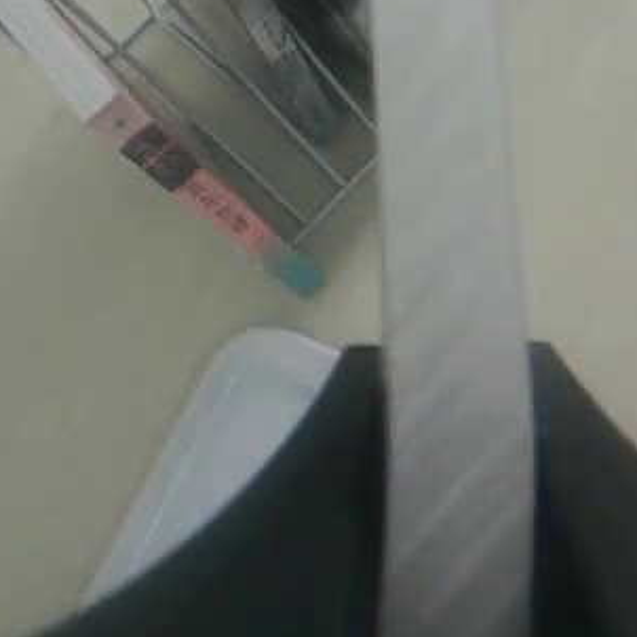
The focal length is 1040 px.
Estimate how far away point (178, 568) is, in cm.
7.1
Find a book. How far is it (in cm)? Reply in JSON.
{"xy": [146, 140], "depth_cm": 39.8}
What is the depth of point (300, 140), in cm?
57.2
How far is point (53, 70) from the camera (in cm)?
38.5
